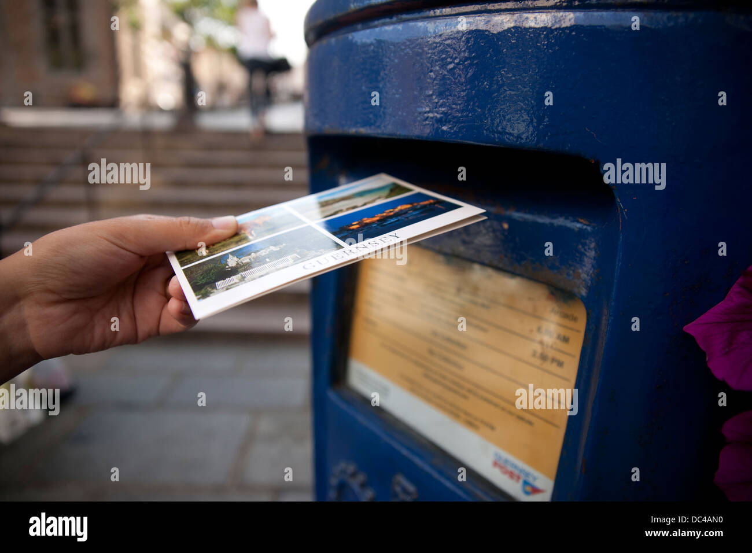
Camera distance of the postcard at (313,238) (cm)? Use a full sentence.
The postcard at (313,238) appears at a camera distance of 31.1 cm.
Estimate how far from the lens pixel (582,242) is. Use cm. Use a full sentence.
Measured from the camera, pixel (582,242) is 26.8 cm away.
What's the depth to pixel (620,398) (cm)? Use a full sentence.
From the lens, pixel (620,398) is about 26.2 cm away.
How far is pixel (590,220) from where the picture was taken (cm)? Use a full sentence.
Measured from the camera, pixel (590,220) is 26.8 cm away.
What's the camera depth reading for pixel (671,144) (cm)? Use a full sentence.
Measured from the camera, pixel (671,144) is 24.0 cm away.
